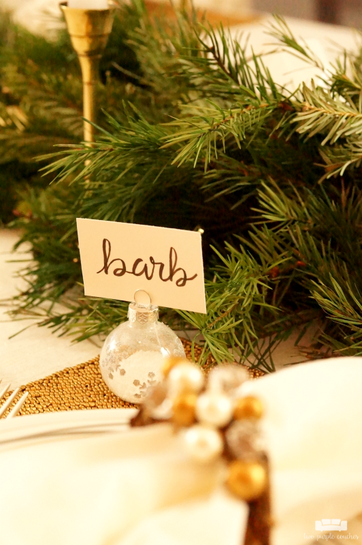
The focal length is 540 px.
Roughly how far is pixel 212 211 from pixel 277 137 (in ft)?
0.32

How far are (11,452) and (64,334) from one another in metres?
0.29

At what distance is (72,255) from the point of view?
0.52 m

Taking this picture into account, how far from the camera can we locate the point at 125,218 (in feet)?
1.51

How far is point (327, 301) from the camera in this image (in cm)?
35

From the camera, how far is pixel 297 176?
46 centimetres

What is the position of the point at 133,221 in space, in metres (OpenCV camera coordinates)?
(-0.04, -0.05, 0.49)

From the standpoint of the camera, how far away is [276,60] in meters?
0.53

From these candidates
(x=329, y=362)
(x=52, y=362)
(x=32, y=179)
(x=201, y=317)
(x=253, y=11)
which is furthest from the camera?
(x=253, y=11)

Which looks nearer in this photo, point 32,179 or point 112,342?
point 112,342

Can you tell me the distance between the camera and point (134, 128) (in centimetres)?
41

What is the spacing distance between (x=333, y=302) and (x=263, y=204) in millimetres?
89

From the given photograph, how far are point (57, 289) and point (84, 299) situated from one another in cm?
8

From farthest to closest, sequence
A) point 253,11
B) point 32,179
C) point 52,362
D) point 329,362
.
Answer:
point 253,11, point 32,179, point 52,362, point 329,362

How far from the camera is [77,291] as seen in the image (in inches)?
22.0

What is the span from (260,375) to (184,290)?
0.37ft

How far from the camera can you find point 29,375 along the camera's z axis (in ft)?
1.43

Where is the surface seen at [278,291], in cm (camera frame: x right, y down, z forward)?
(8, 2, 46)

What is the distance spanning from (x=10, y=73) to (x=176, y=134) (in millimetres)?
379

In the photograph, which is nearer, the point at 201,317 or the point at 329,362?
the point at 329,362

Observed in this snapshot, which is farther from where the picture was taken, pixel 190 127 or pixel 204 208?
pixel 204 208

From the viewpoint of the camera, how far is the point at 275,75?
529mm

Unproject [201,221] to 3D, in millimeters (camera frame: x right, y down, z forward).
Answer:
(20, -49, 510)
